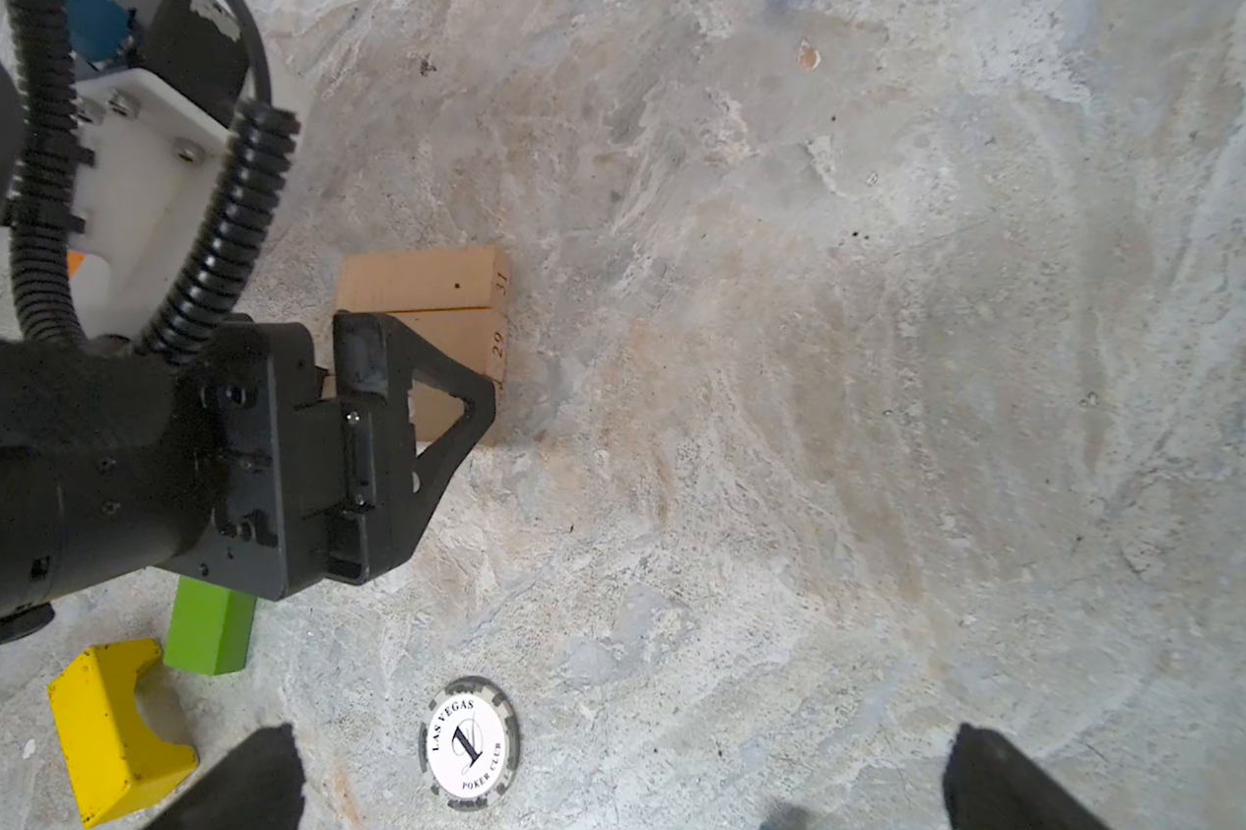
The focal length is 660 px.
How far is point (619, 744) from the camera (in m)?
0.224
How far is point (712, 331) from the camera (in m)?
0.243
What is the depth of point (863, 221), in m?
0.233
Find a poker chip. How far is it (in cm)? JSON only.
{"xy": [472, 734], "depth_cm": 23.8}
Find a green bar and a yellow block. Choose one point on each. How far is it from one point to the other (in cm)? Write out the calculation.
Green bar: at (210, 632), depth ~ 27.0 cm
Yellow block: at (131, 768), depth ~ 25.4 cm
Difference across the image ~ 4.8 cm
Depth difference = 27.0 - 25.4 = 1.6 cm
Distance = sqrt(difference across the image**2 + depth difference**2) = sqrt(4.8**2 + 1.6**2) = 5.1 cm
